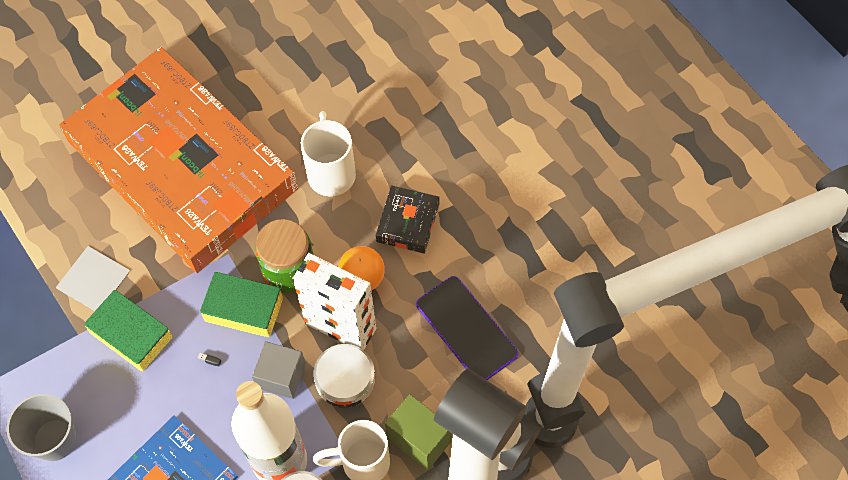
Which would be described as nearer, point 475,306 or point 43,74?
point 475,306

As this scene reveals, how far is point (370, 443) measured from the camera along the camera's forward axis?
171.9cm

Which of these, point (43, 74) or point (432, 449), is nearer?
point (432, 449)

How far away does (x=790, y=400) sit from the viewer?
1741 mm

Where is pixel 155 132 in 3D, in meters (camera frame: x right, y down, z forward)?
(-0.405, -0.162, 1.873)

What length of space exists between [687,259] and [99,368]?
0.866 m

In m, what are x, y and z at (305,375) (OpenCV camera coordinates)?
(-0.168, 0.193, 1.767)

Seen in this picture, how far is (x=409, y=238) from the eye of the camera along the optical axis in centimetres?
182.5

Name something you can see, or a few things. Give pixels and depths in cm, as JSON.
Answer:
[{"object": "block", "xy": [417, 432], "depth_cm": 165.2}, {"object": "sponge", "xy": [128, 330], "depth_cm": 175.9}]

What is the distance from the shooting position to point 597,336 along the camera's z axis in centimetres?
134.6

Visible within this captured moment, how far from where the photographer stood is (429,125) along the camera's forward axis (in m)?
1.935

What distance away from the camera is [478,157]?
191.0 cm

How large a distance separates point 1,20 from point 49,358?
60.3cm

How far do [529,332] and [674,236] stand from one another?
26.8cm

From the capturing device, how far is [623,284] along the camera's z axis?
4.448 feet

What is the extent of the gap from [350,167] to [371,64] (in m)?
0.223

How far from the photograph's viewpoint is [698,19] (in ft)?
9.800
